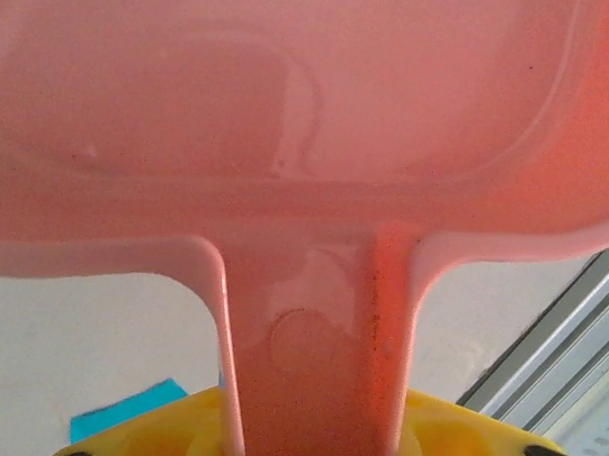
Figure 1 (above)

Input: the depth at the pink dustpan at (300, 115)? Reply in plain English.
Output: Somewhere near 8.4cm.
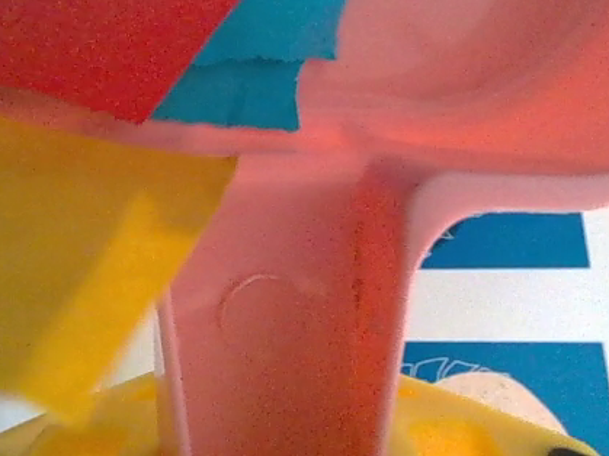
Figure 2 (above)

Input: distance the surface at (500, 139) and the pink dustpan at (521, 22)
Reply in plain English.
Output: The distance is about 2.3cm.
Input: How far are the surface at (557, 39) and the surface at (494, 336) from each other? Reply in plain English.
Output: Straight line: 81.9cm.
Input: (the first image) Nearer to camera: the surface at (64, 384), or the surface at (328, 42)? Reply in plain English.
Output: The surface at (328, 42) is closest.
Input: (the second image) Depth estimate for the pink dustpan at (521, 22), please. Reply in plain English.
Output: Close to 8.9cm.
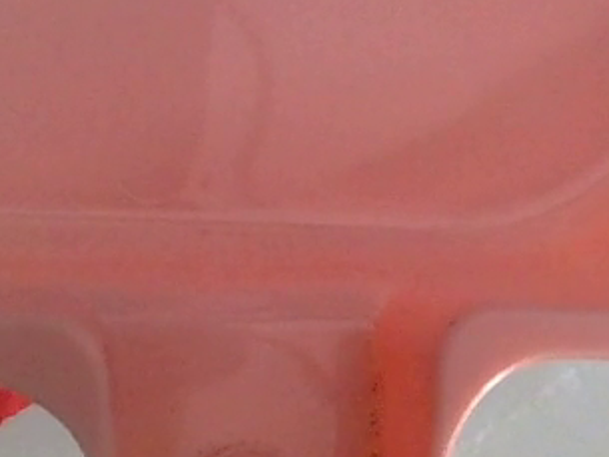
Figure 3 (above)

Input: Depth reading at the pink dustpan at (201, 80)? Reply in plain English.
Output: Approximately 8.6cm.
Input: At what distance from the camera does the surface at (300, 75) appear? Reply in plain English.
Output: Maybe 8.8cm.
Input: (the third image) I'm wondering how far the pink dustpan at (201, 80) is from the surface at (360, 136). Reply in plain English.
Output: Best guess: 1.9cm.
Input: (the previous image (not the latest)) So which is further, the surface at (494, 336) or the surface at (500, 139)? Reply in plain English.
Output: Looks like the surface at (494, 336).
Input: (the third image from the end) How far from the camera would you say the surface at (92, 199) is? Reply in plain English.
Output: I'd estimate 7.0cm.
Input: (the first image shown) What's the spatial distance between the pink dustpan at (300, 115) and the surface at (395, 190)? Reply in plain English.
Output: Around 2.3cm.
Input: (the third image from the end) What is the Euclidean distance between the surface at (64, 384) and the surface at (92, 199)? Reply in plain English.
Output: That's roughly 11.9cm.
